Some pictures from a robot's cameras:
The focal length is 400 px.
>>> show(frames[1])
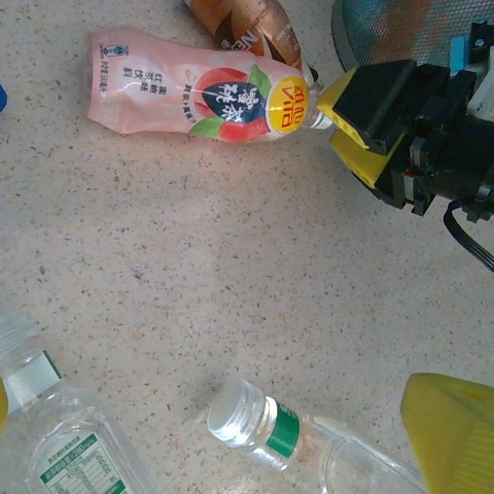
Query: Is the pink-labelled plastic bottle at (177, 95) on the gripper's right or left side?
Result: Left.
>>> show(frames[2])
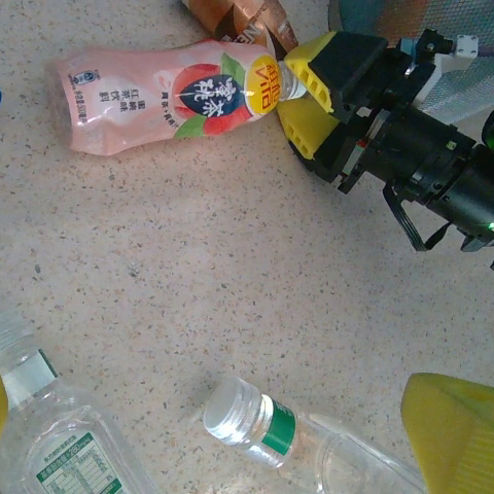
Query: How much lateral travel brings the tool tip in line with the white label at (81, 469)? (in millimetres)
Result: 57 millimeters to the left.
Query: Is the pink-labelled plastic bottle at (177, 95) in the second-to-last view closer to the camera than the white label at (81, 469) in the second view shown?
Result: No.
